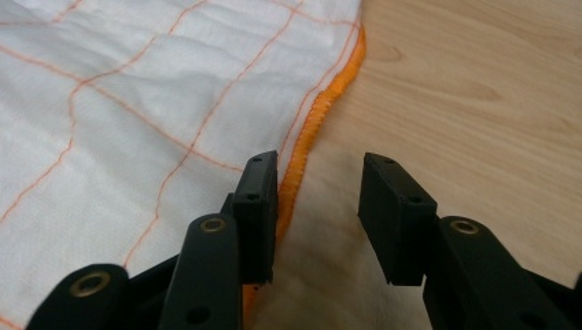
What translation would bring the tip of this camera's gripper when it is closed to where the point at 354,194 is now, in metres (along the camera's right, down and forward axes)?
(0.016, 0.005, 0.004)

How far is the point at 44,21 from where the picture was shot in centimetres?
14.7

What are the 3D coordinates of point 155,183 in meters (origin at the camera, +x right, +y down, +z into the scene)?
(-0.049, 0.007, 0.109)

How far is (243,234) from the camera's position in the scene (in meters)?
0.071

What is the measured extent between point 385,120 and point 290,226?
0.212 feet

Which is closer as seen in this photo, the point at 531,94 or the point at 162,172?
the point at 162,172

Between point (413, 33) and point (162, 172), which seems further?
point (413, 33)

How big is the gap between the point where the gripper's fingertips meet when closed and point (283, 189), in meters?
0.012

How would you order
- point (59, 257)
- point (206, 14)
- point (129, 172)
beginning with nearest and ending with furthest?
point (59, 257)
point (129, 172)
point (206, 14)

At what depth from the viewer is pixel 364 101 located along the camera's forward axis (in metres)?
0.137

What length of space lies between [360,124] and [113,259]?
0.104 meters

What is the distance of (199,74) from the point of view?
133 millimetres

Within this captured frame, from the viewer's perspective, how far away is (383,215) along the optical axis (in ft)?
0.259

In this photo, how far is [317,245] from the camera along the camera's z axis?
0.350ft

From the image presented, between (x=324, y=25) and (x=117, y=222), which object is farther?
(x=324, y=25)

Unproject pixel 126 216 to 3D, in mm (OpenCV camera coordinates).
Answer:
(-58, 18, 105)

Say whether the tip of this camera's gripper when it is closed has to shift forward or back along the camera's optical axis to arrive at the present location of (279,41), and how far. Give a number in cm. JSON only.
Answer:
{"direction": "forward", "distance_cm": 3.2}

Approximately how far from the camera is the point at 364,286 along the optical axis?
0.101 meters

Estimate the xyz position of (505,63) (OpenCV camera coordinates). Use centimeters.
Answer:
(11.3, -5.3, 15.5)

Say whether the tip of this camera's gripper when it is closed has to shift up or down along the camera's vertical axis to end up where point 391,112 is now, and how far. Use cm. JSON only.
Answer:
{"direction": "up", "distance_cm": 3.1}

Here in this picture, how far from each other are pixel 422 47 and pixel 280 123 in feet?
0.299

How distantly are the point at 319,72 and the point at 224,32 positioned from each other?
0.163 feet

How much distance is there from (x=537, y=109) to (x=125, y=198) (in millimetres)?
186

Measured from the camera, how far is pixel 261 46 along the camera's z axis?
0.143m

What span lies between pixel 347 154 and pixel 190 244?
0.080 m

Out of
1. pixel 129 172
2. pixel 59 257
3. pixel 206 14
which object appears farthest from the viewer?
pixel 206 14

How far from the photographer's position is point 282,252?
105mm
